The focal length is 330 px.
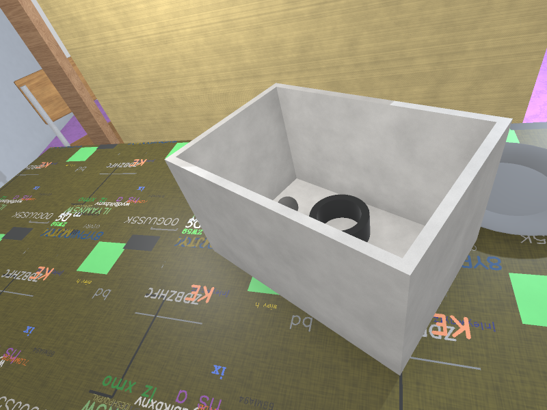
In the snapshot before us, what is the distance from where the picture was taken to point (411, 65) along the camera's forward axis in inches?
38.95

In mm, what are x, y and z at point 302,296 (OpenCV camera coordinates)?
(42, 130, 469)

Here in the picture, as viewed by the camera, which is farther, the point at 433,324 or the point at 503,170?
the point at 503,170

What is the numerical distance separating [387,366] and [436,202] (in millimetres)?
260

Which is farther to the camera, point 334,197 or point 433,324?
point 334,197

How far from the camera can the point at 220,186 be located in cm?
41.8

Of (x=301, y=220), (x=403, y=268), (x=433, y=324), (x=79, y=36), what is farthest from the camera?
(x=79, y=36)

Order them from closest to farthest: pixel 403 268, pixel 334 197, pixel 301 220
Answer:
1. pixel 403 268
2. pixel 301 220
3. pixel 334 197

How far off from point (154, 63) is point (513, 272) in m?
1.240

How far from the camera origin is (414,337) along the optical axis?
397 mm

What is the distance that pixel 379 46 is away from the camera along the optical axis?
975mm

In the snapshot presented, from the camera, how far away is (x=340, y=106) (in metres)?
0.529

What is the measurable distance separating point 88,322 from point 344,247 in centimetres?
51.1

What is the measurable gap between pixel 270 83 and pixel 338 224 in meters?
0.715

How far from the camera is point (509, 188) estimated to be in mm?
588

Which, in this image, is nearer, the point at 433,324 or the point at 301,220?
the point at 301,220

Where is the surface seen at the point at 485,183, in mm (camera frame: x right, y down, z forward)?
(259, -26, 401)

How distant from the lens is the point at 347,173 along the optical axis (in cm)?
62.1

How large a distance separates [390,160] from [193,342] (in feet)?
1.396

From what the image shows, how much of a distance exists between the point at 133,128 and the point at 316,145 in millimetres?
1115

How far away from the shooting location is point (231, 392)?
44.6 cm

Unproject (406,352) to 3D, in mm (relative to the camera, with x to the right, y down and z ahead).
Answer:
(158, 175, 389)

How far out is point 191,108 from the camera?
4.284 feet
